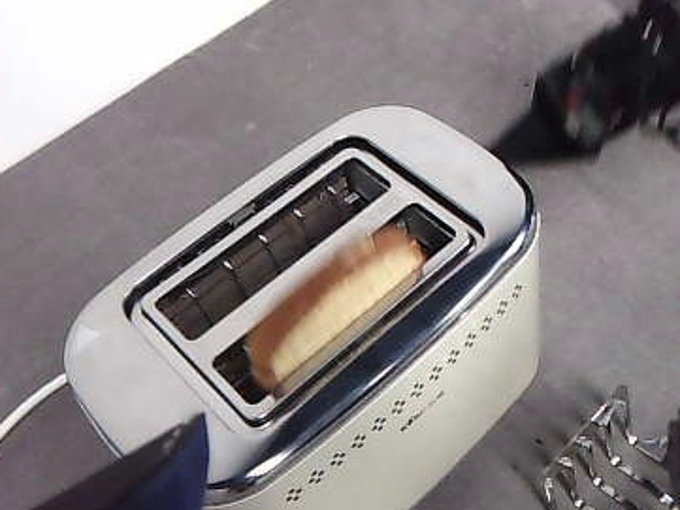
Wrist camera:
* **width across the bread near <381, 262>:** 1.2 in.
* **3D distance between the bread near <381, 262> and the toaster near <319, 463>:** 4.1 in.
